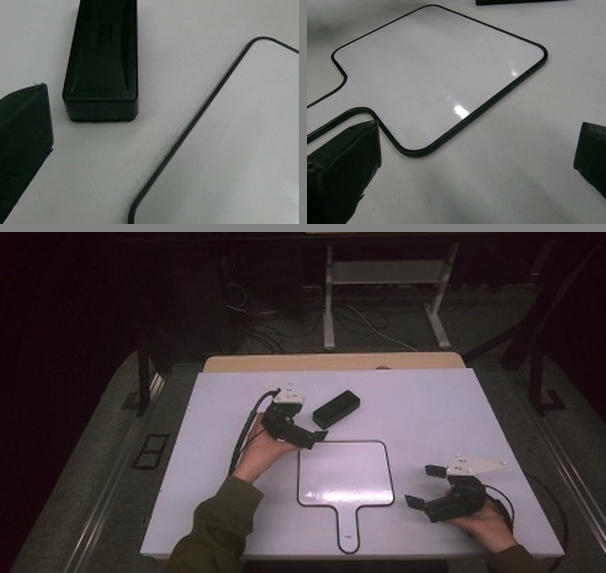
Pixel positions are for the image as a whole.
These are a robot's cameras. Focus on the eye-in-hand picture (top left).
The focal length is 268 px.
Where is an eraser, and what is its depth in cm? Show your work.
Location: (101, 52)
Opposite edges: (70, 53), (137, 53)
Size in pixels = 137 − 70 = 67 px
Physical size ≈ 4.8 cm
Distance from the camera = focal length × physical size ÷ size in pixels = 268 × 4.8 ÷ 67 = 19.2 cm
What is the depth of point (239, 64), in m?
0.23
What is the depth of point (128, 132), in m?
0.19
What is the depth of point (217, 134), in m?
0.19
